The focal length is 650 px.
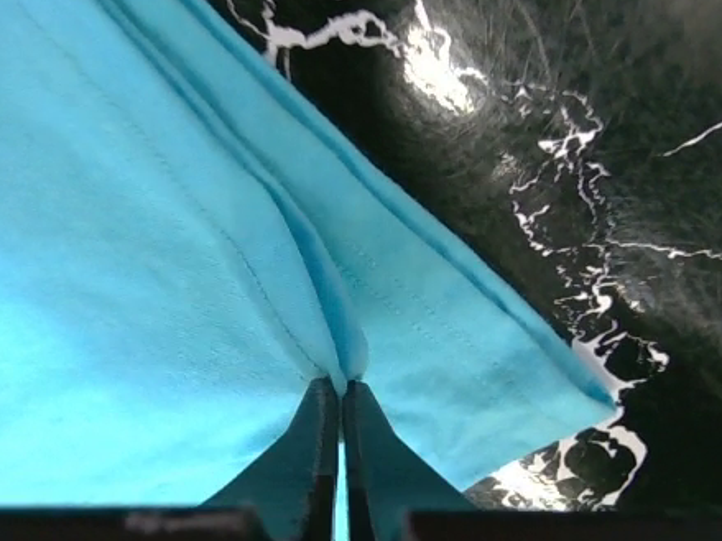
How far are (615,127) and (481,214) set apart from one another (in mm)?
34

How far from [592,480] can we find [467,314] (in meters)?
0.084

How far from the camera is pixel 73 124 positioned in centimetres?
13.0

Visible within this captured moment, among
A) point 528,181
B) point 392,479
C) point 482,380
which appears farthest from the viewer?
point 482,380

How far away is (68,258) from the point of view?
0.147 metres

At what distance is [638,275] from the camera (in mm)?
163

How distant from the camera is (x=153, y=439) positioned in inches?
6.96

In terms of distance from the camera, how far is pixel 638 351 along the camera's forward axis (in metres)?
0.176

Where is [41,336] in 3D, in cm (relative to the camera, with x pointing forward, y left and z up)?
(15.9, 8.0, -1.7)

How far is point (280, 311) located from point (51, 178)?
58 millimetres

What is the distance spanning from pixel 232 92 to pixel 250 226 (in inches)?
1.13

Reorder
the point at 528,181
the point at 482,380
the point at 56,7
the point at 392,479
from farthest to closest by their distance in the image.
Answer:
1. the point at 482,380
2. the point at 528,181
3. the point at 56,7
4. the point at 392,479

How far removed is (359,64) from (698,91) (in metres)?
0.072

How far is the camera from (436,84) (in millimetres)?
135

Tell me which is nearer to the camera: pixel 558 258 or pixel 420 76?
pixel 420 76

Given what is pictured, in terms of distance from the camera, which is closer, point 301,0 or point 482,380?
point 301,0

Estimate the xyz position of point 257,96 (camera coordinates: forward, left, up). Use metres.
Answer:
(0.131, 0.021, 0.035)

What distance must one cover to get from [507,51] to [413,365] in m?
0.080

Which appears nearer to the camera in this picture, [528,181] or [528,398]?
[528,181]

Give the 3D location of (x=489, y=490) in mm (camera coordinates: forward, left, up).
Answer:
(203, -41, -71)

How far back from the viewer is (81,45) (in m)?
0.122

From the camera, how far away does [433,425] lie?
0.593 ft

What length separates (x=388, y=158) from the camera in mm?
143
